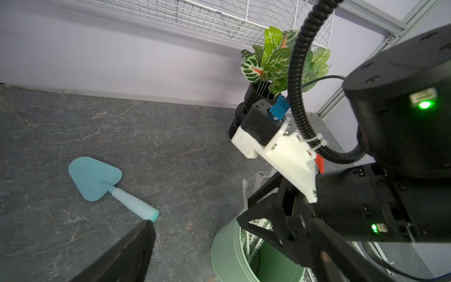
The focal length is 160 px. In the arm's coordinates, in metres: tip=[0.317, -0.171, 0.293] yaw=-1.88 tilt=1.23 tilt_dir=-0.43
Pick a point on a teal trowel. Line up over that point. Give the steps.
Teal trowel: at (96, 176)
Where the gripper would land: (178, 272)
Error right in the image ≈ -0.198 m
Error up in the image ≈ 0.141 m
Image right, in the arm's axes = (cos(yaw), sin(yaw)) = (cos(-1.88), sin(-1.88)) = (-0.304, -0.953)
Image up, in the arm's axes = (-sin(yaw), cos(yaw)) = (0.953, -0.304)
Move = error right × image right + error up × image up = -0.198 × (-0.304, -0.953) + 0.141 × (0.953, -0.304) = (0.195, 0.146) m
New position = tip + move = (0.317, -0.171) + (0.195, 0.146) = (0.512, -0.025) m
Distance to move = √(0.195² + 0.146²) = 0.244 m
Lined up before moving (within 0.02 m)? 0.244 ≥ 0.02, so no
